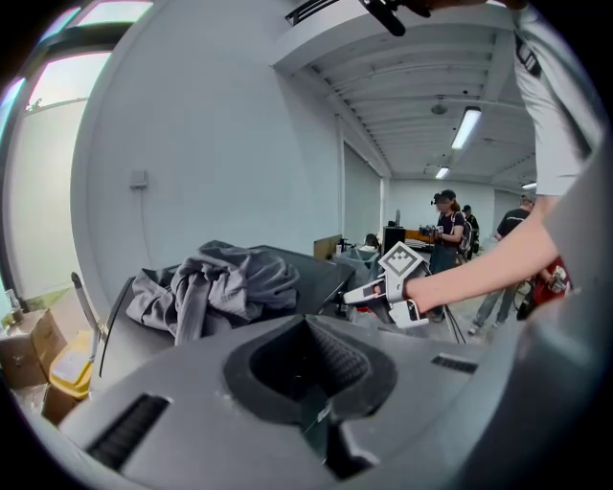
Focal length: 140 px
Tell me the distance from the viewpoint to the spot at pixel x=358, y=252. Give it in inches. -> It's 70.0 in away.
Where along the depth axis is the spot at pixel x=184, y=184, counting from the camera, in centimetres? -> It's roughly 57.5 cm from the lens.
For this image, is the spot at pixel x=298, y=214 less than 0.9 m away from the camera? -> No.
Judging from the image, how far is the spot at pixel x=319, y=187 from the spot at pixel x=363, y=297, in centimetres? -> They're about 135.0 cm apart.
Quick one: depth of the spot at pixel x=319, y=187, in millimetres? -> Approximately 1423 mm.
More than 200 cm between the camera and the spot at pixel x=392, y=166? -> Yes.
